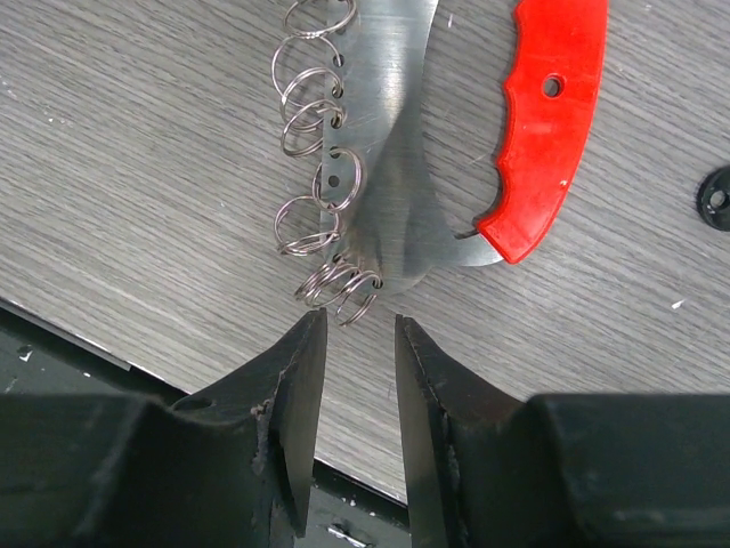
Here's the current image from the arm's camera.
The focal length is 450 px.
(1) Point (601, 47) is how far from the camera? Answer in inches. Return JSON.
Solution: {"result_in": 5.4}
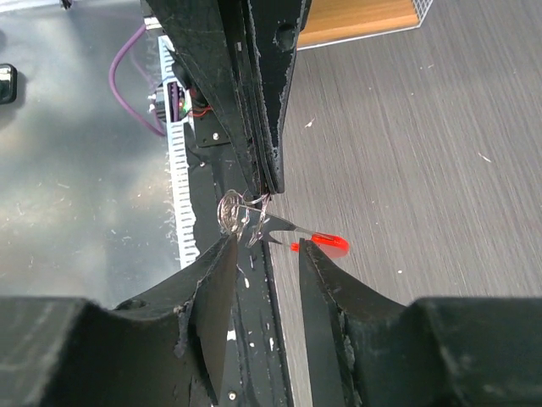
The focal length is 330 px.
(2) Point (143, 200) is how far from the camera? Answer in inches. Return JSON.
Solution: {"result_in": 21.1}
